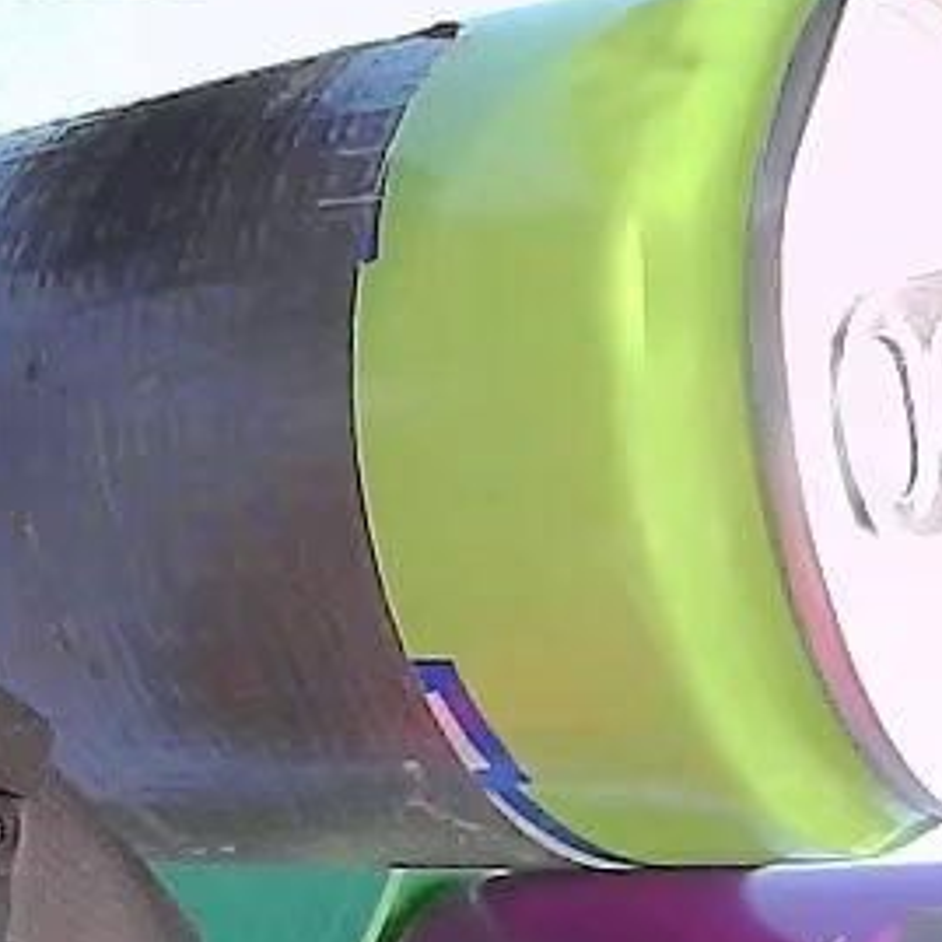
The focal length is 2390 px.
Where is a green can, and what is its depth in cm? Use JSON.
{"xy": [502, 442], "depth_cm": 13.1}
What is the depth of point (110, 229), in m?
0.151
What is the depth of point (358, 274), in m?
0.137
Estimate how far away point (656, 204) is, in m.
0.130
